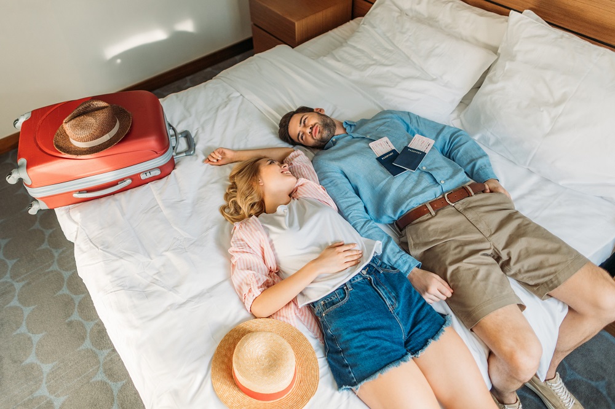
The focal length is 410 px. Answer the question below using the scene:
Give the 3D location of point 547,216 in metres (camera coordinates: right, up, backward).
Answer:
(0.97, -0.05, -1.67)

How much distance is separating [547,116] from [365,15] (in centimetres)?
142

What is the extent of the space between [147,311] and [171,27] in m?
2.54

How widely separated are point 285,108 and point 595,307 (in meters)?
1.57

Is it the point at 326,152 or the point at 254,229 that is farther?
the point at 326,152

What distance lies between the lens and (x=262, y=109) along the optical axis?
214 cm

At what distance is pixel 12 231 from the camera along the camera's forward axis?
237 centimetres

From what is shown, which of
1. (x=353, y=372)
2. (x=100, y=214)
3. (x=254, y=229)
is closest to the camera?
(x=353, y=372)

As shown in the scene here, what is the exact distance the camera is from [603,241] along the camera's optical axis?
62.5 inches

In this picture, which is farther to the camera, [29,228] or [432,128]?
[29,228]

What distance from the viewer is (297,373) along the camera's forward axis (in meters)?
1.21

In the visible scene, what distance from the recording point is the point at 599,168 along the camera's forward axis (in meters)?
1.65

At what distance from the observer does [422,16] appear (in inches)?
92.0

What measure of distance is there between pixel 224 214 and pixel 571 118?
1458mm

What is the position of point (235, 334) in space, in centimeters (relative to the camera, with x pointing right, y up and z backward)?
(-22, -41, -129)

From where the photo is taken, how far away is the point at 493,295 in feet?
4.46

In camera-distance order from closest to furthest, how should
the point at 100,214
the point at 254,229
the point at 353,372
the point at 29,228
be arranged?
the point at 353,372 → the point at 254,229 → the point at 100,214 → the point at 29,228

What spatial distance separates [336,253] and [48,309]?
157 cm

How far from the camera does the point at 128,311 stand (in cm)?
140

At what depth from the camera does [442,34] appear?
2.18m

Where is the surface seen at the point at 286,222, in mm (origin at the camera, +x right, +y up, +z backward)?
(-72, -64, -1445)

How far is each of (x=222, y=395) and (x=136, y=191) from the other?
987 mm

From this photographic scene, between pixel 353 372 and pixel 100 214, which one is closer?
pixel 353 372
